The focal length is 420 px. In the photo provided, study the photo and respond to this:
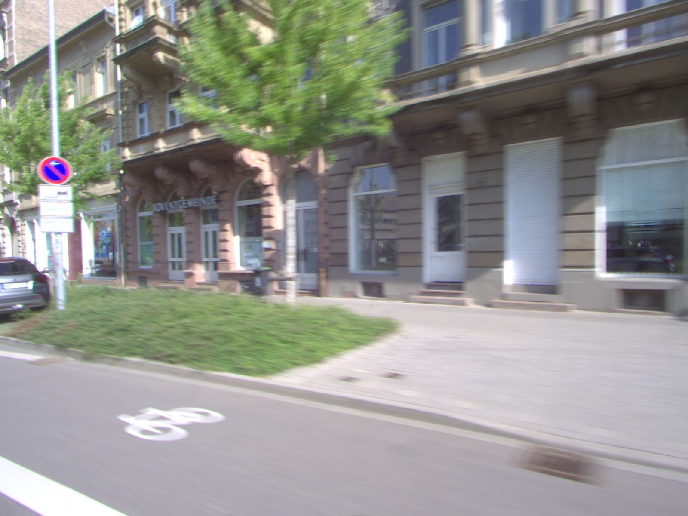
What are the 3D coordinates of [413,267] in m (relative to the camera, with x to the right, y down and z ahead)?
(1.94, 0.25, 11.65)

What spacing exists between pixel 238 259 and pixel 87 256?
11.4 metres

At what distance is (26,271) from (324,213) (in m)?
7.97

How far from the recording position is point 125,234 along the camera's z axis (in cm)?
1990

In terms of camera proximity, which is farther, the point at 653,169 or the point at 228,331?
the point at 653,169

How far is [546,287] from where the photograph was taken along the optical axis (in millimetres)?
9837

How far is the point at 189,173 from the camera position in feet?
55.8

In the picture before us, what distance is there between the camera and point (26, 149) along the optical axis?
13.2 metres

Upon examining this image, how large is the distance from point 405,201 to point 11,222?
29097 mm

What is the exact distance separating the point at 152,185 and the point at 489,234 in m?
14.4

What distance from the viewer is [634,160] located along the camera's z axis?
29.5ft

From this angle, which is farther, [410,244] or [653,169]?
[410,244]

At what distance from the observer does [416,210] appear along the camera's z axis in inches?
456

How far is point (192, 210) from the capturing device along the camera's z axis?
17.2 metres

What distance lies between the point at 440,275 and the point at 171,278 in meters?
12.0

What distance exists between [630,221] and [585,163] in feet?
5.15

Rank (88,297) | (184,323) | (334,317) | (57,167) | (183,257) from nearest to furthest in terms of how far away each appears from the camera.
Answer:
(184,323)
(334,317)
(57,167)
(88,297)
(183,257)

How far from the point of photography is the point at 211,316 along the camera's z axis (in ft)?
23.6

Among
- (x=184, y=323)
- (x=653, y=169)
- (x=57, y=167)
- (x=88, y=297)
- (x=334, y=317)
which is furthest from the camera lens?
(x=88, y=297)

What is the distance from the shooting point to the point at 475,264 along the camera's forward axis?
10.6m

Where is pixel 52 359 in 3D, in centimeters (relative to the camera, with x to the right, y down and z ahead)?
(-476, 160, 703)

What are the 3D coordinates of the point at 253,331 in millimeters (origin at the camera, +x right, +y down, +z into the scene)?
(-1341, 1061, 6334)

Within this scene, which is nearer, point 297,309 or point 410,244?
point 297,309
